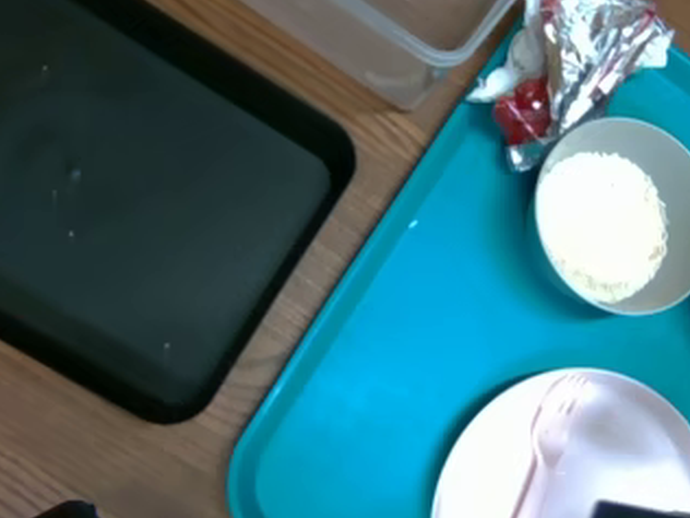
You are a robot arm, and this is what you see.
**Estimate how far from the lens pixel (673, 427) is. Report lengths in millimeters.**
410

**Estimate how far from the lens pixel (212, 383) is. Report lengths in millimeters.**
407

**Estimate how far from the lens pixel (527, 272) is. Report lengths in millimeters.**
439

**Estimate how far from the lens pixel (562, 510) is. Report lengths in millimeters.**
408

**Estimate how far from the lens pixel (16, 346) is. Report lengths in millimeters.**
401

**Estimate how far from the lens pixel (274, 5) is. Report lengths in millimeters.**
425

